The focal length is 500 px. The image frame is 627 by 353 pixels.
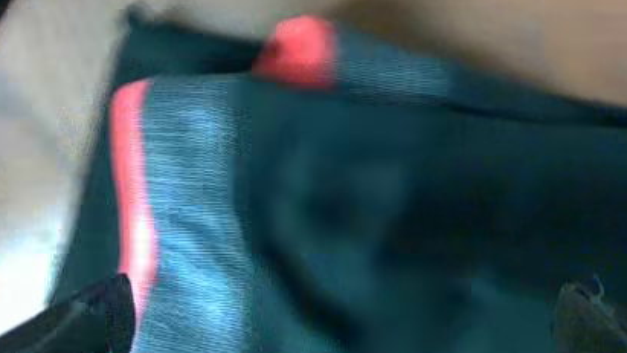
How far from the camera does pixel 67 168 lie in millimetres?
223

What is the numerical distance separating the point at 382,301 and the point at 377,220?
29mm

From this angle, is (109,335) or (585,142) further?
(585,142)

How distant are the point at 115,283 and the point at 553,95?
0.154m

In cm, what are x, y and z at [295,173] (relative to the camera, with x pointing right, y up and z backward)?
(-0.6, 0.1, -17.5)

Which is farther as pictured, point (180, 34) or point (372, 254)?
point (180, 34)

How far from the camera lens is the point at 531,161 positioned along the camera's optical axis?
0.547 ft

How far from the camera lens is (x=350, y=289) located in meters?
0.177

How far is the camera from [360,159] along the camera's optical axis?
0.172 meters

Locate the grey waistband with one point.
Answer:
(189, 229)

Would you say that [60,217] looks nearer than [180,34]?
No

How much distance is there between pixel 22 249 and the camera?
233 mm

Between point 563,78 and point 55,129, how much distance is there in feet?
0.694

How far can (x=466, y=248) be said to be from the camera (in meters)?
0.172

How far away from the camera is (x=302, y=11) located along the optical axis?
0.193 meters

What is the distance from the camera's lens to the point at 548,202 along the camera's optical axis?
0.168 m

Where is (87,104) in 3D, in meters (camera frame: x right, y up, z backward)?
(-0.097, 0.031, -0.217)
